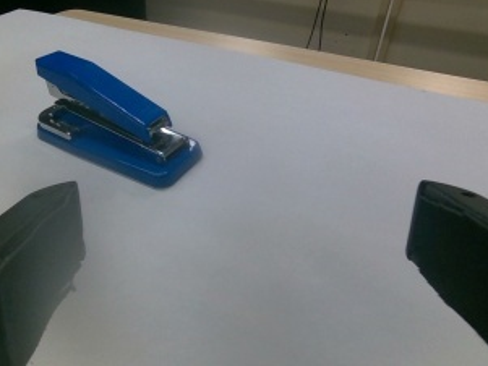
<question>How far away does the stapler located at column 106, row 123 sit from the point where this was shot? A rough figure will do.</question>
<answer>about 25 cm</answer>
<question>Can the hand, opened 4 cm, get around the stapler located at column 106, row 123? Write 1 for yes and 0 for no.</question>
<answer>0</answer>
